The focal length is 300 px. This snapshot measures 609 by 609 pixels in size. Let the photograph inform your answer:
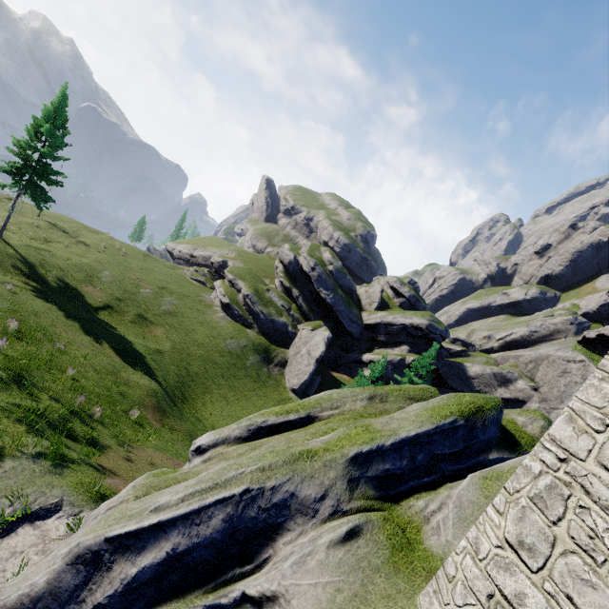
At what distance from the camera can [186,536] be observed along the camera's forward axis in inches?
217

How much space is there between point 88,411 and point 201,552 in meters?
13.5

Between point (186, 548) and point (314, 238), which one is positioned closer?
point (186, 548)

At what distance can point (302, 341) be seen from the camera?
42.6 meters

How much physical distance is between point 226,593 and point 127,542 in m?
2.02

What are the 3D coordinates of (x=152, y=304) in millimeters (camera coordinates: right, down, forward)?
(-18504, -58, 37125)

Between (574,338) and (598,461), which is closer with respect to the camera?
(598,461)

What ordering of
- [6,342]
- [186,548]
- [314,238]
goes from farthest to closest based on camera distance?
1. [314,238]
2. [6,342]
3. [186,548]

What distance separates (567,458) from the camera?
3568mm

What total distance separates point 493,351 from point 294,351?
3494 cm

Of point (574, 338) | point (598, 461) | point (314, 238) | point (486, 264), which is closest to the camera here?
point (598, 461)

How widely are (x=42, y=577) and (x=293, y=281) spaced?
4464cm

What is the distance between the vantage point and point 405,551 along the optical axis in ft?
16.8

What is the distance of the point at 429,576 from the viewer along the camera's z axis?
477 centimetres

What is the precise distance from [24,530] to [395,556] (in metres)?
9.79

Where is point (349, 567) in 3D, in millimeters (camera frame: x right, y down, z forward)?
(736, 4287, 4961)

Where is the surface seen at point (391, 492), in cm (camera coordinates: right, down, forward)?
(175, 377, 611)

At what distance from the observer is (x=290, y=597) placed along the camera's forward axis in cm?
492

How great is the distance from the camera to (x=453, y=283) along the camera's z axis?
254ft

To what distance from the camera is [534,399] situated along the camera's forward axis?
1549 inches

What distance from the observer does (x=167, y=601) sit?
17.6ft

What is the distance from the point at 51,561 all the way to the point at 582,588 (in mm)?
7998

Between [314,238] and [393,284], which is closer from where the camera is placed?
[393,284]
